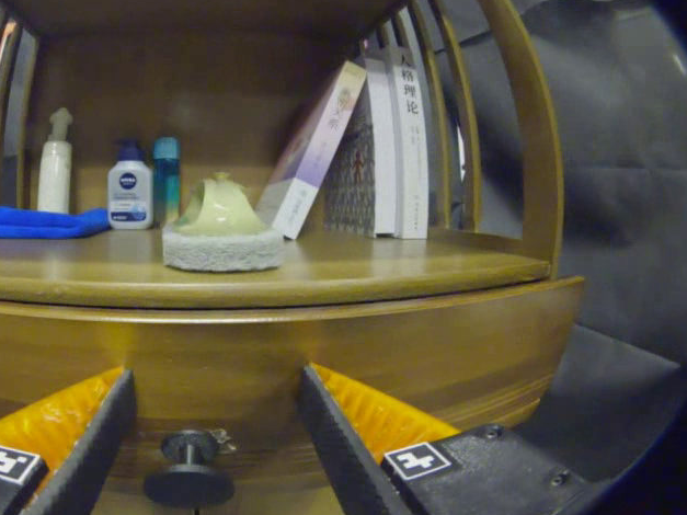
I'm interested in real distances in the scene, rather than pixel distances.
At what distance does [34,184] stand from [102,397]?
0.47 m

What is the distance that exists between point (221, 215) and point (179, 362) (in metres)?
0.10

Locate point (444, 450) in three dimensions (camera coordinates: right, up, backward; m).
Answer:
(0.035, -0.061, -0.082)

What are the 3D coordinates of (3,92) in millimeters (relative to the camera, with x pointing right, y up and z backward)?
(-410, 250, -240)

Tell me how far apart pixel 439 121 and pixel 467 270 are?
240 millimetres

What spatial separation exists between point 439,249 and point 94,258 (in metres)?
0.29

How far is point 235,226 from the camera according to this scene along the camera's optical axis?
19.8 centimetres

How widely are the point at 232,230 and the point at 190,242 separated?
26 millimetres

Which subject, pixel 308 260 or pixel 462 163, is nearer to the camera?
pixel 308 260

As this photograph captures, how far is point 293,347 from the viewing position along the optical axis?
0.16 m

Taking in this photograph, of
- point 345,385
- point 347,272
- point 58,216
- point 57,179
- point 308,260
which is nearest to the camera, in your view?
point 345,385

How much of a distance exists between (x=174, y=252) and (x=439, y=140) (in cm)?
32.4

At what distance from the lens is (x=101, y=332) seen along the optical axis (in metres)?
0.12

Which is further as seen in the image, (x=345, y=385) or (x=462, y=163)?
(x=462, y=163)

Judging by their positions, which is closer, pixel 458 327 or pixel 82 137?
pixel 458 327

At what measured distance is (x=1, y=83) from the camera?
0.23m

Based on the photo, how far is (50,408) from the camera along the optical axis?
0.08 meters

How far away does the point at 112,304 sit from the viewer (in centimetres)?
13.6

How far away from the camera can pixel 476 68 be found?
784 millimetres

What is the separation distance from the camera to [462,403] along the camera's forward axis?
0.21 m

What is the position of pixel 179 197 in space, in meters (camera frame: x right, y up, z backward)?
(-0.225, 0.096, -0.444)

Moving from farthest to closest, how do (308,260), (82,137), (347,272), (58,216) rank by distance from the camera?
(82,137) → (58,216) → (308,260) → (347,272)

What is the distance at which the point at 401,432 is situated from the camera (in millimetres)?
103
